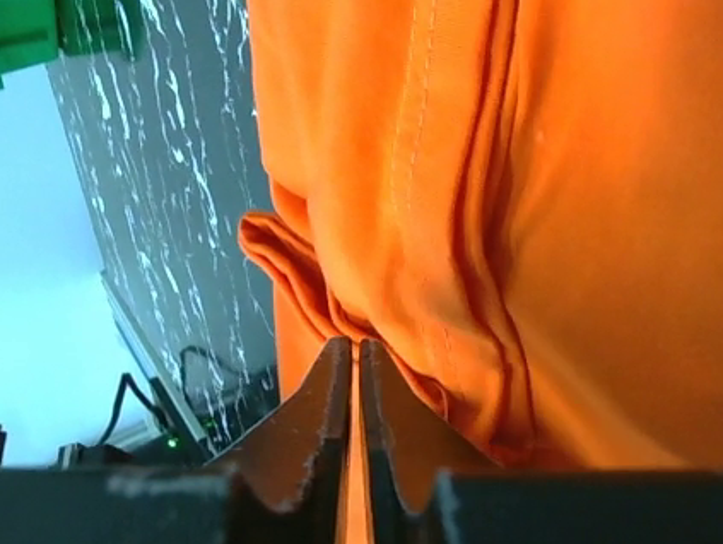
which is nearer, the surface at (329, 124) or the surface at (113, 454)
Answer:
the surface at (329, 124)
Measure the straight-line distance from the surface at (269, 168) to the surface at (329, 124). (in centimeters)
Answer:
5.6 centimetres
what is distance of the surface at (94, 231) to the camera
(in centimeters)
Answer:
77.5 centimetres
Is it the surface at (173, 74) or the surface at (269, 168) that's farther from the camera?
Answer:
the surface at (173, 74)
